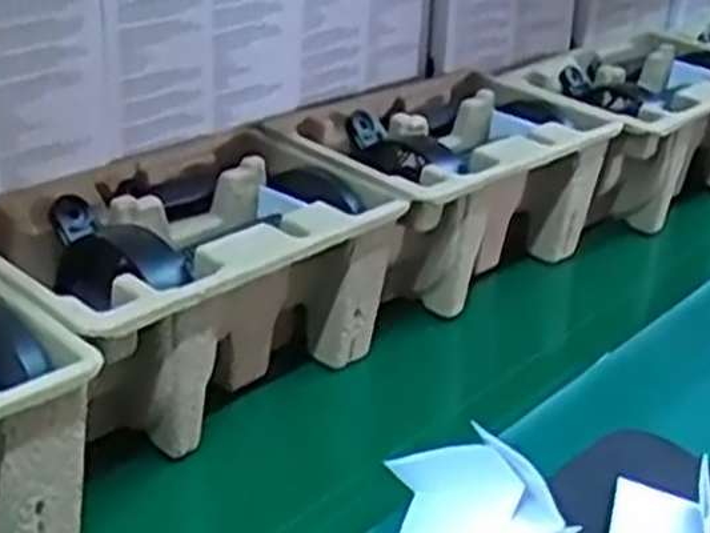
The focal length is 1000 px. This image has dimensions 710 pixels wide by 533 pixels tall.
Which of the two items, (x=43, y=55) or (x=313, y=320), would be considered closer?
(x=43, y=55)

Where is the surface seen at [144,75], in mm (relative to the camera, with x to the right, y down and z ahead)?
(-124, -112, 588)

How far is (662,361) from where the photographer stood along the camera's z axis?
63.1cm

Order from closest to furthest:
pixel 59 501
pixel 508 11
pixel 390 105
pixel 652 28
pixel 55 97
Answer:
1. pixel 59 501
2. pixel 55 97
3. pixel 390 105
4. pixel 508 11
5. pixel 652 28

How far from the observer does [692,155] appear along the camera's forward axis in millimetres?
843

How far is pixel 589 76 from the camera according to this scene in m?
0.826

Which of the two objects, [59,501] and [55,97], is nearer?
[59,501]

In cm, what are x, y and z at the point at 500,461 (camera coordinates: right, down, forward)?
(6.7, 9.0, 46.4)

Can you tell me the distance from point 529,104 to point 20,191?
387mm

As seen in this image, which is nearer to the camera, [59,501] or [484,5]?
[59,501]

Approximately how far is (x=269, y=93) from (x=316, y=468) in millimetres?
249

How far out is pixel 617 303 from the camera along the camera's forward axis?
75.3 cm

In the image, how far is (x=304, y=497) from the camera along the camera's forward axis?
586mm

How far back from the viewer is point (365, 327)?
0.605 metres

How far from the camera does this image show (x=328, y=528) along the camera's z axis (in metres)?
0.586

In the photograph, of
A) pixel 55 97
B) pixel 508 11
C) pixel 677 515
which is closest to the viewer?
pixel 677 515

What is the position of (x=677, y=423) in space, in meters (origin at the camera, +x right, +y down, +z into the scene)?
(0.195, 0.095, 0.607)

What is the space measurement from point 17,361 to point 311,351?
21.6 cm

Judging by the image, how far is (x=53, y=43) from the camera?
53.2cm

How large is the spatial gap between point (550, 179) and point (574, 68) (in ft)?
0.536

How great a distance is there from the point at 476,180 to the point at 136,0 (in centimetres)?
22.2

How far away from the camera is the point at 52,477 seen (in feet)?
1.412

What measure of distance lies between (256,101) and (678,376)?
32.4 cm
